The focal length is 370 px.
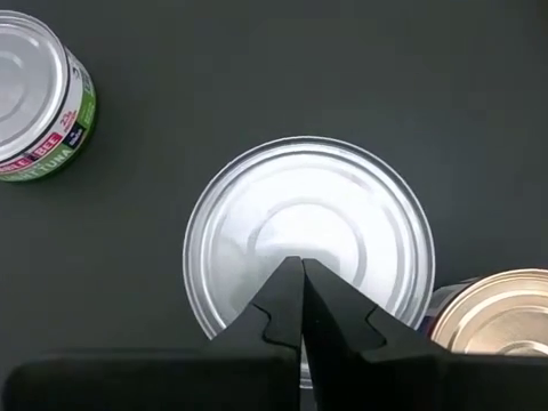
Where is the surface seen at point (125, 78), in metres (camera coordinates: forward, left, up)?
(0.217, 0.088, 0.075)

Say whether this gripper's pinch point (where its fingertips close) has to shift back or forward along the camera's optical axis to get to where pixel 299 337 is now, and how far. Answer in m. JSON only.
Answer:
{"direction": "back", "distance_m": 0.046}

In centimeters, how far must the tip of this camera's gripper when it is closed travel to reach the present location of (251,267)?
2.4

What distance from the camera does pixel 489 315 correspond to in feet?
0.462

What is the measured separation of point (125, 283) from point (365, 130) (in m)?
0.153

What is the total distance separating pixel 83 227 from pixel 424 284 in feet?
0.564

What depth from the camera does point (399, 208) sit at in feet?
0.421

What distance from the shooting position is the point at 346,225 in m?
0.128

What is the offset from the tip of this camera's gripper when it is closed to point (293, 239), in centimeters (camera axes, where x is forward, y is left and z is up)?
(1.9, 0.2, 0.8)

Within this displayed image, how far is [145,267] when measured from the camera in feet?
0.634

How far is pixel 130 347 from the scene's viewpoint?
185mm

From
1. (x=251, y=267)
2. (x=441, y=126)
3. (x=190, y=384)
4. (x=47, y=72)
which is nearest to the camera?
(x=190, y=384)

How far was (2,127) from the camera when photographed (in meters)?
0.177

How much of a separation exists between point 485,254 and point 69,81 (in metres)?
0.226

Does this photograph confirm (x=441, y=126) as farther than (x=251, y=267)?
Yes

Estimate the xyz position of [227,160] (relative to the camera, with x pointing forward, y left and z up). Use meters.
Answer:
(0.203, 0.025, 0.025)

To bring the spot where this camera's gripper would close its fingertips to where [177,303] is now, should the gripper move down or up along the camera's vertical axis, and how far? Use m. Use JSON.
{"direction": "down", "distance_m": 0.031}

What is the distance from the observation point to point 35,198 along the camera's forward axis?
0.670 feet

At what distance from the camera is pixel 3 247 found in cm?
19.9

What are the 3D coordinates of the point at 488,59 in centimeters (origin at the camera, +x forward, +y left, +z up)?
(20.9, -12.0, 8.2)

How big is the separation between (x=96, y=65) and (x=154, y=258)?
4.86 inches

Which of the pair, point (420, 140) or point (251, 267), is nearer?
point (251, 267)

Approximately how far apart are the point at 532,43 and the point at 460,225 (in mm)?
115

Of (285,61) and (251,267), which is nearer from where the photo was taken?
(251,267)

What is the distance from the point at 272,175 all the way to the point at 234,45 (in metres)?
0.124

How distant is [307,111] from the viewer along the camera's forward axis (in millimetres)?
207

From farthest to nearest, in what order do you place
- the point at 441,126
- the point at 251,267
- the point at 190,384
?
the point at 441,126, the point at 251,267, the point at 190,384
